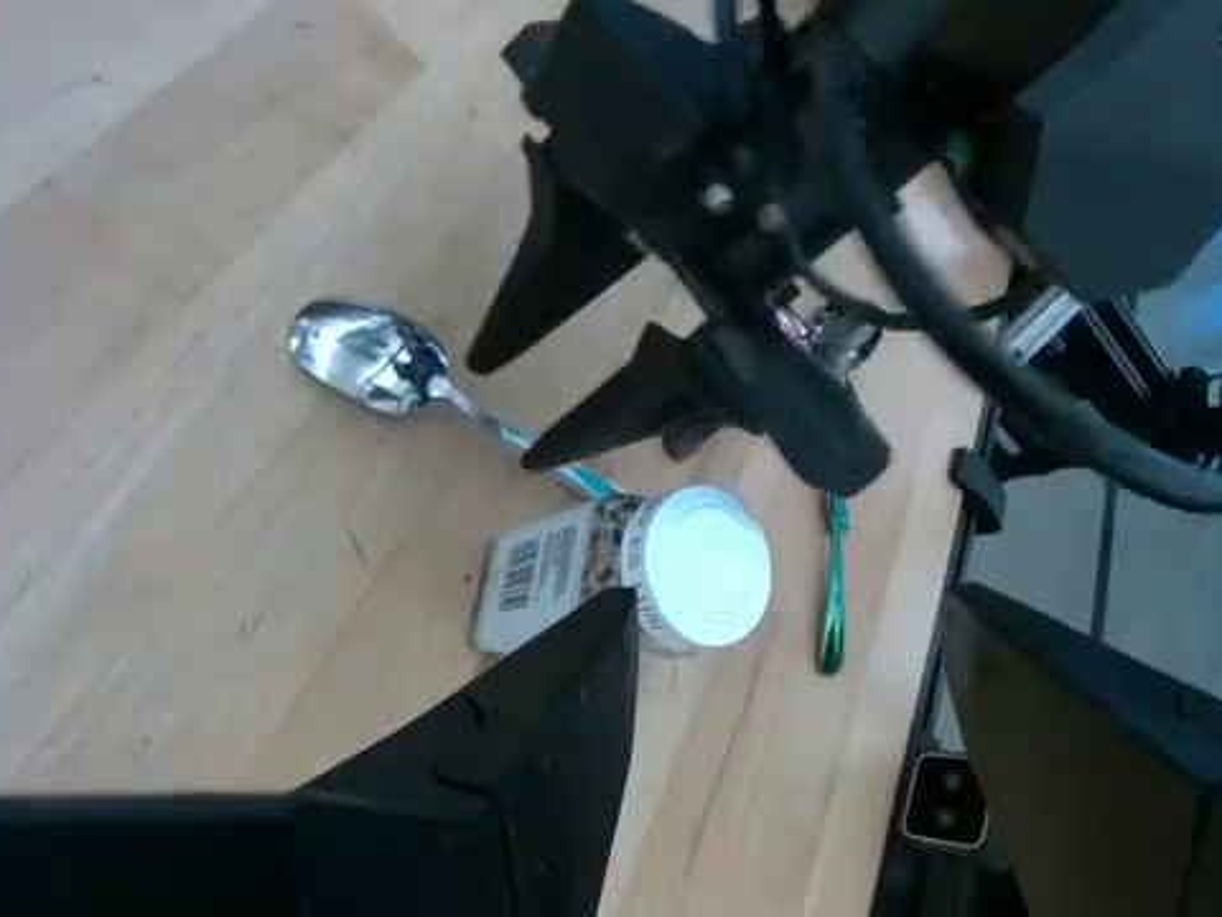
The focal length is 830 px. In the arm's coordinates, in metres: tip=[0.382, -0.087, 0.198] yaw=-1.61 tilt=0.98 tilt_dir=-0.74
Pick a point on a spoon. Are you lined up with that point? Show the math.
Spoon: at (360, 345)
Spot straight below the gripper: (289, 691)
Gap right in the image ≈ 0.002 m
Gap up in the image ≈ 0.112 m
Image right, in the arm's axes = (cos(yaw), sin(yaw)) = (cos(-1.61), sin(-1.61)) = (-0.039, -0.999)
Image up, in the arm's axes = (-sin(yaw), cos(yaw)) = (0.999, -0.039)
Move = gap right × image right + gap up × image up = 0.002 × (-0.039, -0.999) + 0.112 × (0.999, -0.039) = (0.112, -0.006) m
Goal = tip + move = (0.382, -0.087) + (0.112, -0.006) = (0.494, -0.093) m
Length of the move = √(0.112² + (-0.006)²) = 0.112 m
Lined up (within 0.02 m)? 0.112 ≥ 0.02, so no
